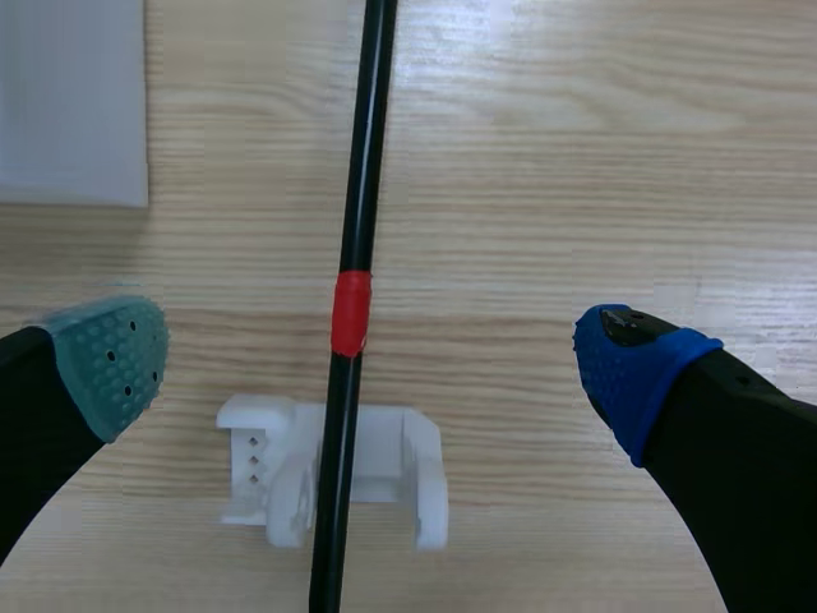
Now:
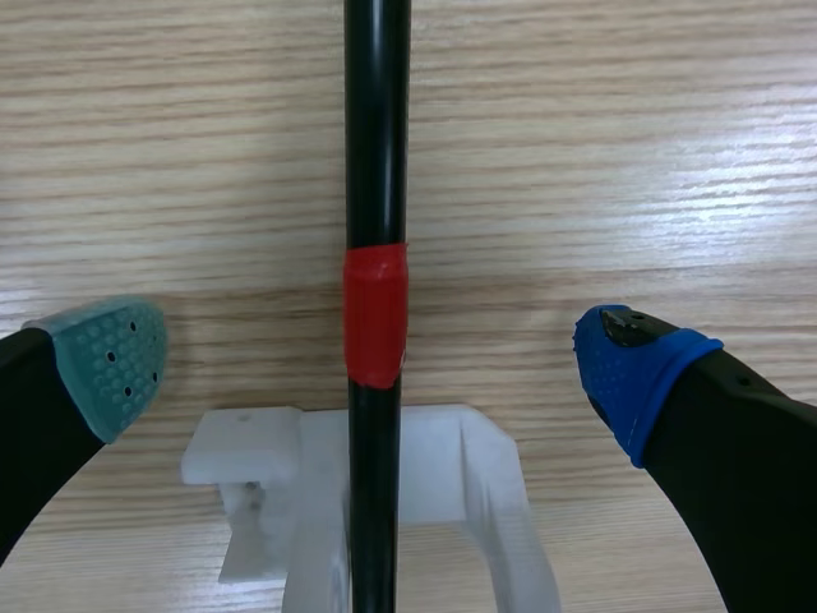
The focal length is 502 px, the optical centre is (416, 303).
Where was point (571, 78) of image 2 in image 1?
[471, 205]
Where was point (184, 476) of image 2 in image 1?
[218, 422]
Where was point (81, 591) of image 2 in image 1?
[103, 557]
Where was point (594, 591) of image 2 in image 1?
[515, 607]
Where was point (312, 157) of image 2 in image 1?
[327, 237]
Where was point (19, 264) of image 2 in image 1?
[148, 286]
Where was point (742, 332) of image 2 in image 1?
hidden
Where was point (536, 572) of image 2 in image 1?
[437, 482]
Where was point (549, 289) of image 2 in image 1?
[465, 328]
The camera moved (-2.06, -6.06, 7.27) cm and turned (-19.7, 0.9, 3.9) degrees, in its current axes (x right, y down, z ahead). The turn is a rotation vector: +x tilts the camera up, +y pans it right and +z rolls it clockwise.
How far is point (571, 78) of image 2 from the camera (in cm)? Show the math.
Match in image 1: (471, 205)
Lens distortion: small
Corrected for the turn = (471, 205) rotated by (19.7, -0.9, -3.9) degrees = (456, 1)
Parallax in x = 456 - 571 = -115 px
Pixels from centre = 456 - 416 = 40 px
Depth = (focal length * move right - pixels from centre * move ahead) / parallax = (502 * (-2.06) - 40 * 7.27) / (-115) = (-1034.12 - 290.8) / (-115) = -1324.92 / (-115) = 11.5 cm
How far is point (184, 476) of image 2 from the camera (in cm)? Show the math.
Match in image 1: (218, 422)
Lens distortion: small
Corrected for the turn = (218, 422) rotated by (19.7, -0.9, -3.9) degrees = (217, 261)
Parallax in y = 261 - 476 = -215 px
Pixels from centre = 261 - 303 = -42 px
Depth = (focal length * move down - pixels from centre * move ahead) / parallax = (502 * (-6.06) - (-42) * 7.27) / (-215) = (-3042.12 - (-305.34)) / (-215) = -2736.78 / (-215) = 12.7 cm
